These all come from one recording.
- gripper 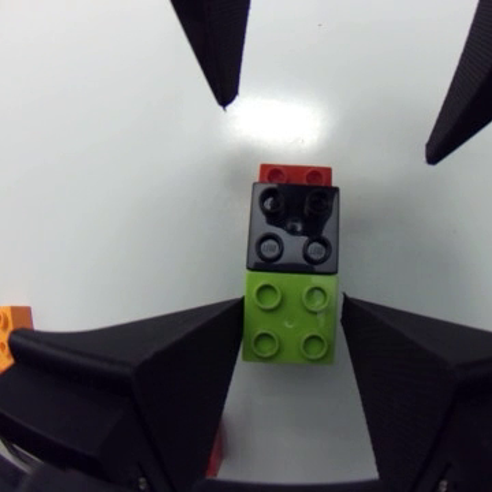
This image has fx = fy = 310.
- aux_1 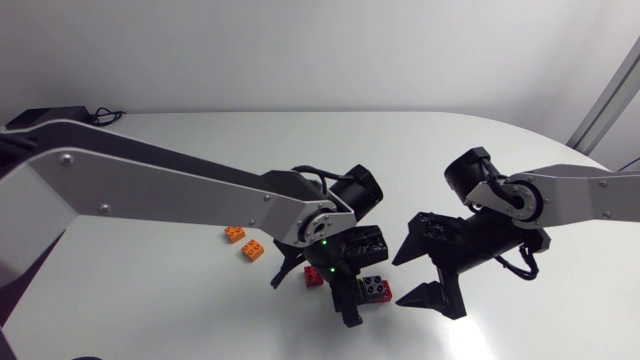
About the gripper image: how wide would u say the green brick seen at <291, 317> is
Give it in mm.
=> 28 mm.
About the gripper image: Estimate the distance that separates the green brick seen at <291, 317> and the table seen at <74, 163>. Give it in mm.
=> 157 mm.
